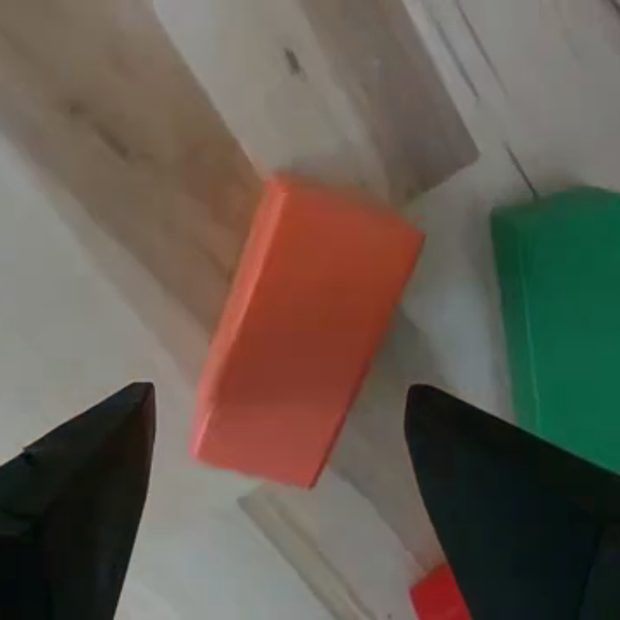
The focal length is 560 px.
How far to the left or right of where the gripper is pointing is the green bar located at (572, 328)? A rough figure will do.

Should be 3 inches to the right.

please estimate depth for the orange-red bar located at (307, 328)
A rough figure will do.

Maybe 4 inches.

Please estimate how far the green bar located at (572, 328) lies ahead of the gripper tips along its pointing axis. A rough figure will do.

About 1 inch along the axis.

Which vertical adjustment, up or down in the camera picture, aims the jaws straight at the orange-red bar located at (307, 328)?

Shift up, then it points at the orange-red bar located at (307, 328).

